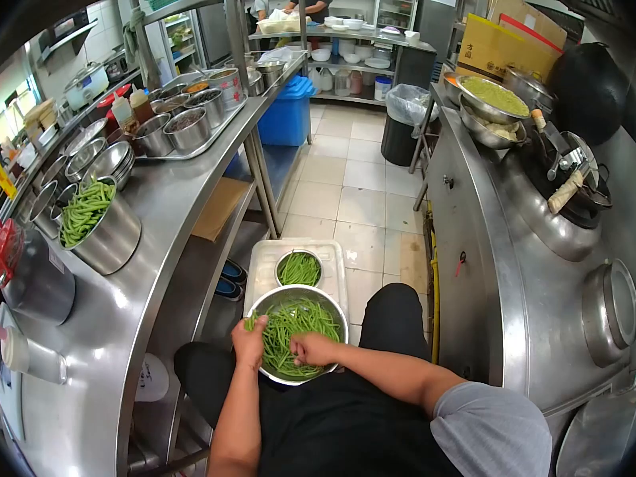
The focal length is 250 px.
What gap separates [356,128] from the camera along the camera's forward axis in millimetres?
2106

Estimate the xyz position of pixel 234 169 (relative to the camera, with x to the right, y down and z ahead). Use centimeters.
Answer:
(-56.4, -46.2, 153.8)

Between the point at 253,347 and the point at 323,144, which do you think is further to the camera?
the point at 323,144

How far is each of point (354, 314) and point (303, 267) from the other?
18.08 inches

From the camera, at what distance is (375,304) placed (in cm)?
68.9

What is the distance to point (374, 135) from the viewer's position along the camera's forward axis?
2.015 metres

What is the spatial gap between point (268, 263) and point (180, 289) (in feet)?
1.229

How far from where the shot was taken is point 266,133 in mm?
1626

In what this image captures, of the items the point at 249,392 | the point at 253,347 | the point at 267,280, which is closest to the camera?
the point at 249,392

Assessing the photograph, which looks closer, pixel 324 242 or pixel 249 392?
pixel 249 392

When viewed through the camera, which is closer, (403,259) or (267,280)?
(267,280)

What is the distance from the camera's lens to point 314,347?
567 millimetres

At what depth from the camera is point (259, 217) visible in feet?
4.249

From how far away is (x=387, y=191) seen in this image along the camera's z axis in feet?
5.386

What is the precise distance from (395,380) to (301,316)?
15.10 inches

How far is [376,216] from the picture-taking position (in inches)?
60.12

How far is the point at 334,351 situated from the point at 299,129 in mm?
1394

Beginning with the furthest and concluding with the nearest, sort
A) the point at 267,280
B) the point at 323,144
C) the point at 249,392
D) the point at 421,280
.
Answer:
the point at 323,144 > the point at 421,280 > the point at 267,280 > the point at 249,392

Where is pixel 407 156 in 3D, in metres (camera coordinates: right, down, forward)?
(0.682, -0.625, 1.704)

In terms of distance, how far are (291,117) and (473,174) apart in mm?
1222

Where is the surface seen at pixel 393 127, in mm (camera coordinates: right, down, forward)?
(536, -789, 1564)

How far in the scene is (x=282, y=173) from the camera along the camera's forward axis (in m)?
1.487

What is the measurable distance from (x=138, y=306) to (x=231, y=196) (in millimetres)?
616
